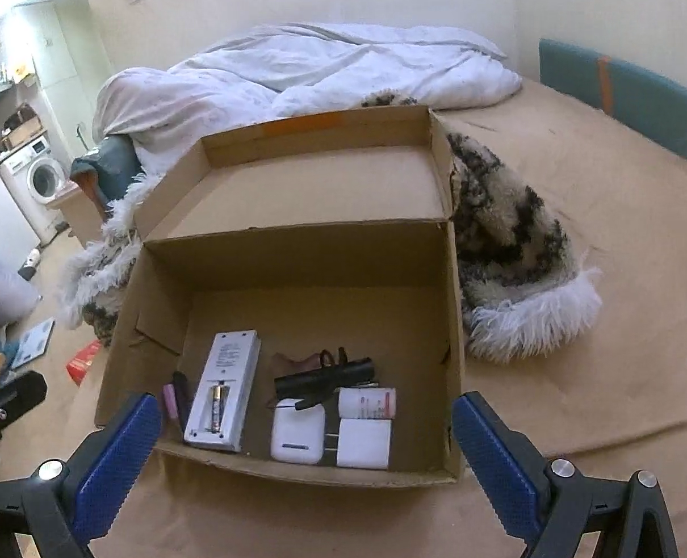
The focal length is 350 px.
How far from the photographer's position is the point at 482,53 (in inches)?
47.72

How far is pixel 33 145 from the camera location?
6.242 ft

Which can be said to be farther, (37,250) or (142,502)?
(37,250)

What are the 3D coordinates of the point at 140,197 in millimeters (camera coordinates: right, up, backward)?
(-239, 101, -359)

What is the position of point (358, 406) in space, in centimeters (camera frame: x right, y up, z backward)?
(1.3, -10.3, -26.9)

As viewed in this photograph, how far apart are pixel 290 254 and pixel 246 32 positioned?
153.2 cm

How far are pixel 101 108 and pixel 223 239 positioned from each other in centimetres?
63.9

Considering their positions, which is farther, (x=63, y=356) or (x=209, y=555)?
(x=63, y=356)

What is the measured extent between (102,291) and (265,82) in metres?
1.030

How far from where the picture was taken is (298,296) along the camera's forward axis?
1.162 feet

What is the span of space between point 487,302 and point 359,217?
0.155 meters

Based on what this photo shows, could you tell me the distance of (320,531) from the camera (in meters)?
0.218

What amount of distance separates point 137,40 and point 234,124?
55.71 inches

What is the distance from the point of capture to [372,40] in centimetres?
125.2

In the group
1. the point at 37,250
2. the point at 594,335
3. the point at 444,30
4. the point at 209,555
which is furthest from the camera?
the point at 37,250

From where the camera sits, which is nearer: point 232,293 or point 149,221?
point 149,221

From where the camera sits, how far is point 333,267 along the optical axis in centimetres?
32.0

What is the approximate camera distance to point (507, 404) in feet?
0.902

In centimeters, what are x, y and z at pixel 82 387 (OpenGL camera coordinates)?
(-35.4, -14.7, -36.3)

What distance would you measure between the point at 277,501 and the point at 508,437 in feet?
0.758

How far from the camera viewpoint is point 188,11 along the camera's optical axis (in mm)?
1179

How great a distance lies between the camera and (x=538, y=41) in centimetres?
115.0

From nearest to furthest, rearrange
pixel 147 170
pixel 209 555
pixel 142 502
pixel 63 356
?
pixel 209 555 → pixel 142 502 → pixel 147 170 → pixel 63 356
